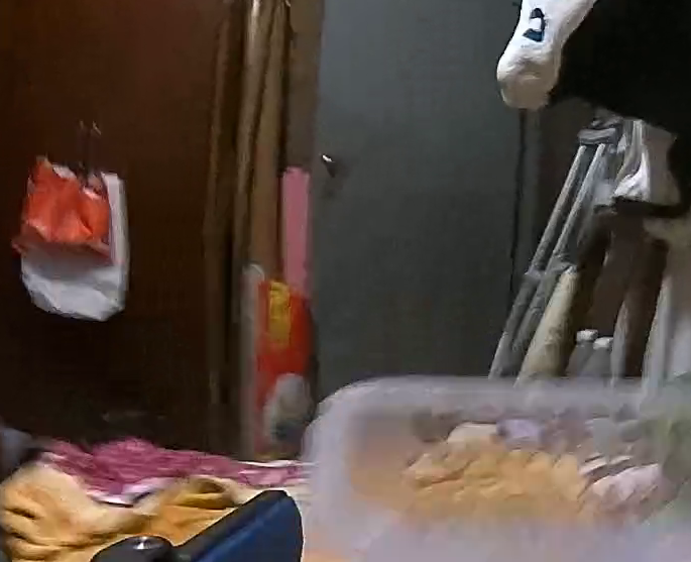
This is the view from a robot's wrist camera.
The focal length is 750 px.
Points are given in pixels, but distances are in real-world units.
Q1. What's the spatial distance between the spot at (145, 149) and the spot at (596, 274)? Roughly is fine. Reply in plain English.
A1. ~1.4 m

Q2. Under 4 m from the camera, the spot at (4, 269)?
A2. Yes

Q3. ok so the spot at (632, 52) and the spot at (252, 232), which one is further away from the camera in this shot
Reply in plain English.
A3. The spot at (252, 232).

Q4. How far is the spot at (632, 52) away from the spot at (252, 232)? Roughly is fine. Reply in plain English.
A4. Somewhere around 1.7 m.

